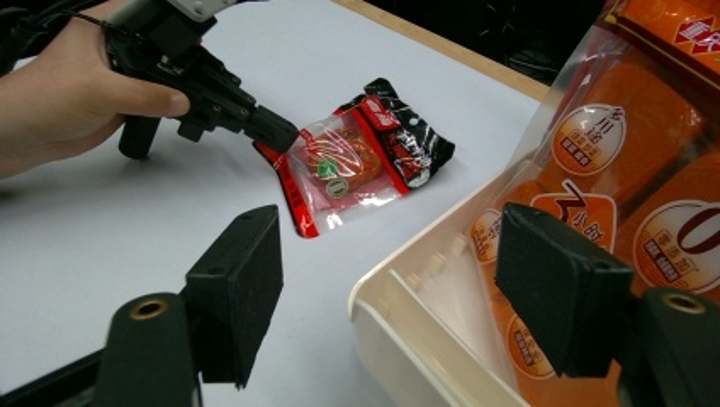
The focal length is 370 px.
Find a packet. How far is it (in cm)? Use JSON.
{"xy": [365, 155], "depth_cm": 32.0}
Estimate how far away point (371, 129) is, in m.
0.336
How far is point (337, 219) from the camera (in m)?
0.294
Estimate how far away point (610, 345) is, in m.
0.070
